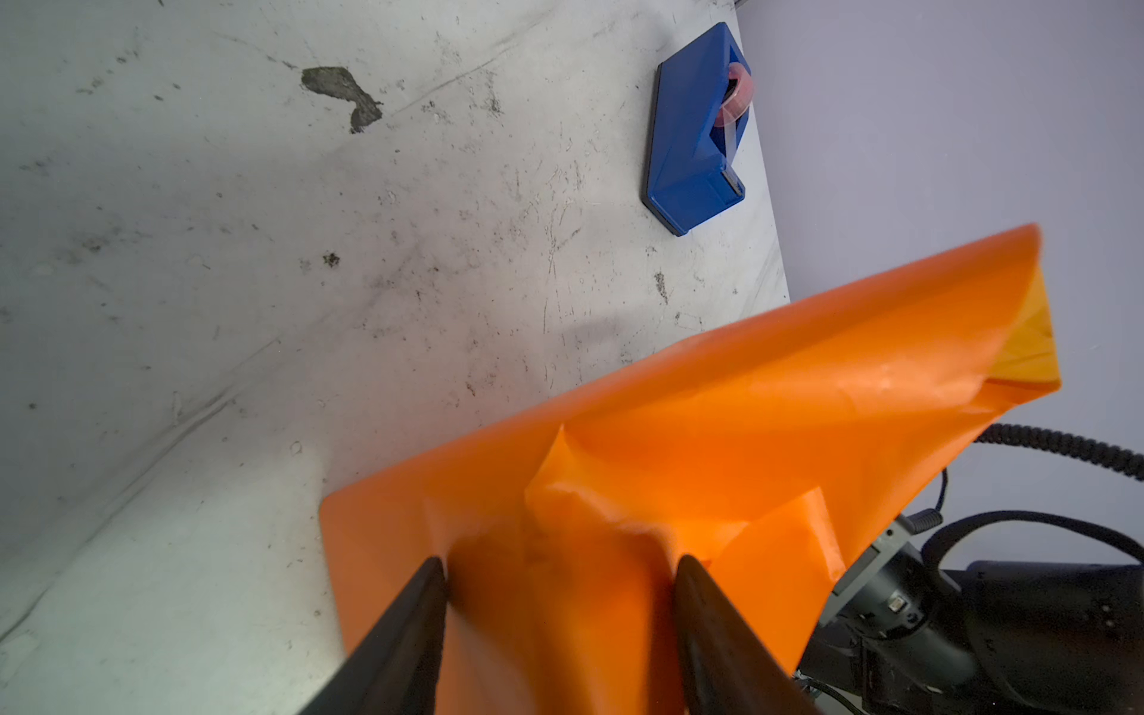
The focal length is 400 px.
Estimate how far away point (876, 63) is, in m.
0.523
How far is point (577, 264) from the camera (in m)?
0.277
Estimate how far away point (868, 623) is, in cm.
21.5
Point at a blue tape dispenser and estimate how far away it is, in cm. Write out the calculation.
Pixel: (705, 87)
Edges: (651, 125), (743, 132)
Apparent size = √((743 - 651)² + (132 - 125)²) = 92 px
Actual size ≈ 7.7 cm
Distance from the camera = focal length × actual size / apparent size = 400 × 7.7 / 92 = 33.5 cm
